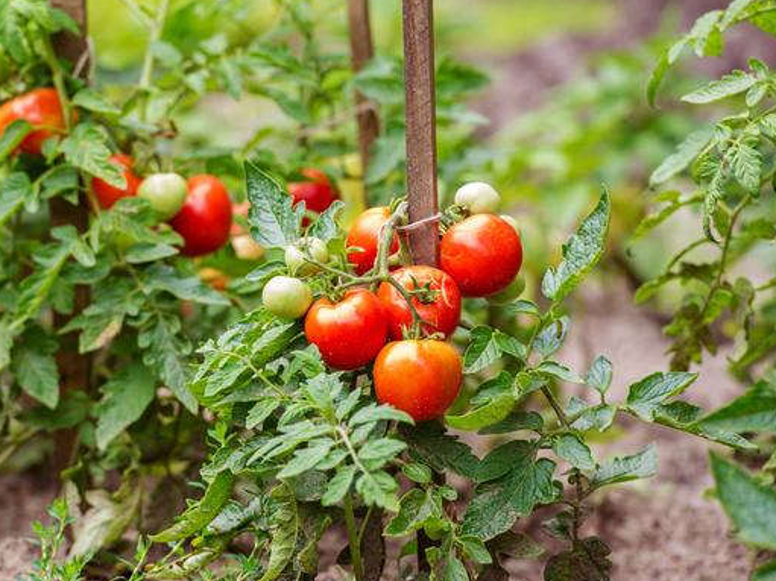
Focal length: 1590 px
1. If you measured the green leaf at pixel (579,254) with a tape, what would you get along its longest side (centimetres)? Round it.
8
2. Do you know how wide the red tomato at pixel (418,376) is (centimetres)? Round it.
6
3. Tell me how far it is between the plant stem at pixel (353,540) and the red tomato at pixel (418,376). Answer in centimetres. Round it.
14
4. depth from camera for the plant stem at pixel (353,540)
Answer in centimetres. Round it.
116
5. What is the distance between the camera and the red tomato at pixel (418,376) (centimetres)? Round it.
111
